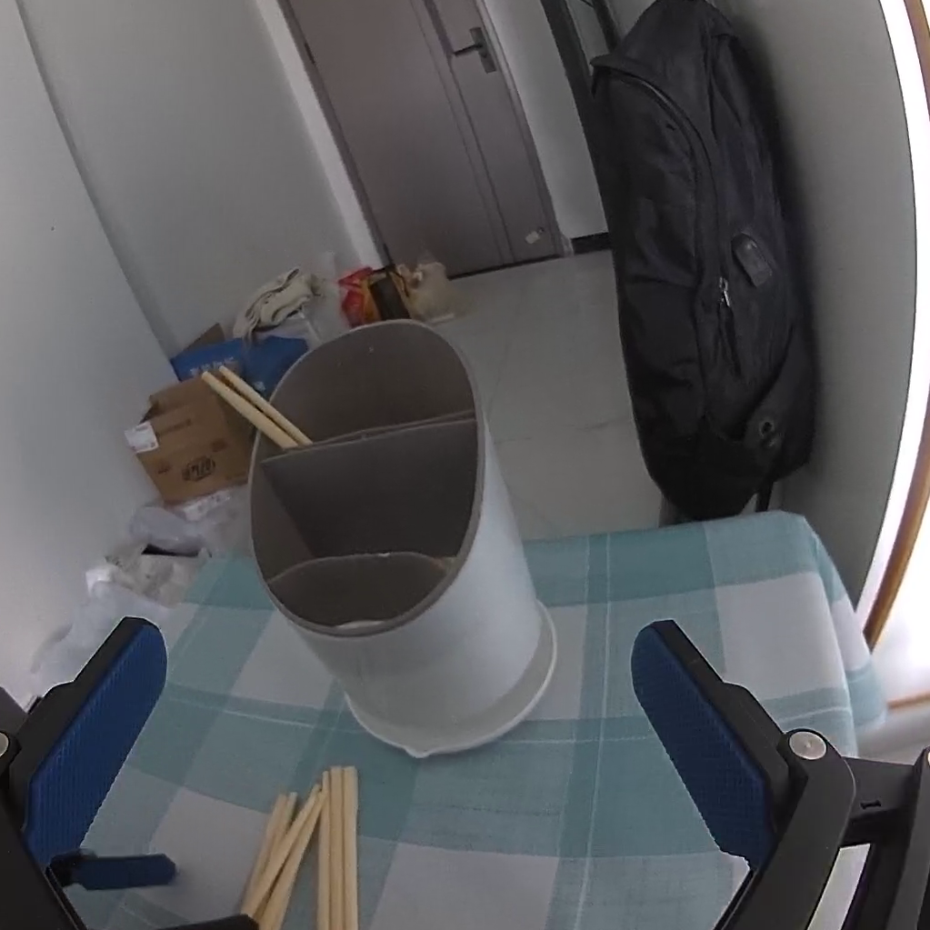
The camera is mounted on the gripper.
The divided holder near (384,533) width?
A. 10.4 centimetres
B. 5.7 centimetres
A.
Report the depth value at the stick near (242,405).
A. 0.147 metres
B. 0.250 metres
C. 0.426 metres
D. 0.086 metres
B.
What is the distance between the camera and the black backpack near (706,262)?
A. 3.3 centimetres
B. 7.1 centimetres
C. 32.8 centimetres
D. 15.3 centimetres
C.
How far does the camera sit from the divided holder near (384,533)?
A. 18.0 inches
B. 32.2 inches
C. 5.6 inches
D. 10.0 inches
D.
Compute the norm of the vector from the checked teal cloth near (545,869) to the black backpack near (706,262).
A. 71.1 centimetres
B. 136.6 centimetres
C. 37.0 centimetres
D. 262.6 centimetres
C.
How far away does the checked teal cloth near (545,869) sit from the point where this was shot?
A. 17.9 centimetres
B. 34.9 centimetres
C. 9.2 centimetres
A.
